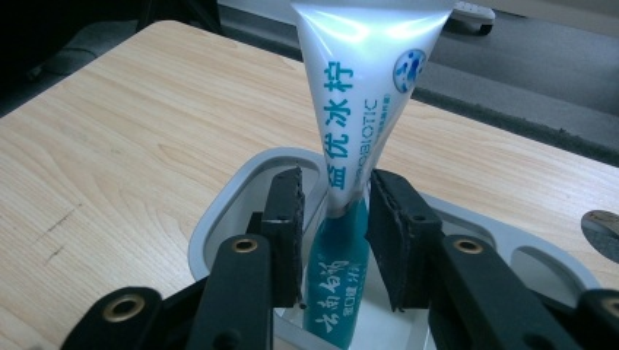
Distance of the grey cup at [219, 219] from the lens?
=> 13.6 cm
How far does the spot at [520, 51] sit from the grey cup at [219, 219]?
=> 178.4 cm
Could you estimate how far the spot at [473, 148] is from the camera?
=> 30.8 cm
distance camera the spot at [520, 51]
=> 146.9 cm
